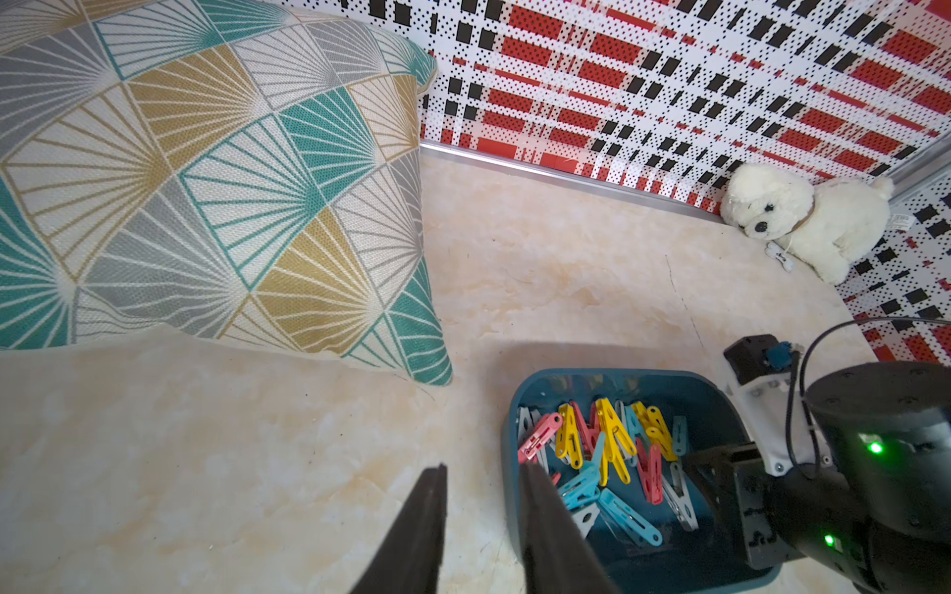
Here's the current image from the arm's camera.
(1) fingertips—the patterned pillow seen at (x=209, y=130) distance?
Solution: The separation between the fingertips and the patterned pillow seen at (x=209, y=130) measures 25.3 cm.
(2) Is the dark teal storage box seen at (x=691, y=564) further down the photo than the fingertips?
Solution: Yes.
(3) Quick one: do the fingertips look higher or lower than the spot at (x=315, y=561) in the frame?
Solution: In the frame, the fingertips appear higher than the spot at (x=315, y=561).
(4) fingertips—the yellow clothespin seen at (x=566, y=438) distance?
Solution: The separation between the fingertips and the yellow clothespin seen at (x=566, y=438) measures 25.3 cm.
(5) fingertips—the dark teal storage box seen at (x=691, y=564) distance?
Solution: The separation between the fingertips and the dark teal storage box seen at (x=691, y=564) measures 33.7 cm.
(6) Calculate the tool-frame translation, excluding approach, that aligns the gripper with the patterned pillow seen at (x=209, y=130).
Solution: The alignment correction needed for the patterned pillow seen at (x=209, y=130) in the tool frame is 17.1 cm to the left and 7.9 cm up.
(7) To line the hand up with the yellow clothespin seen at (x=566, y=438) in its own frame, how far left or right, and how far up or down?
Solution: The sideways and vertical offset from the gripper's axis to the yellow clothespin seen at (x=566, y=438) is 8.2 cm to the right and 17.3 cm down.
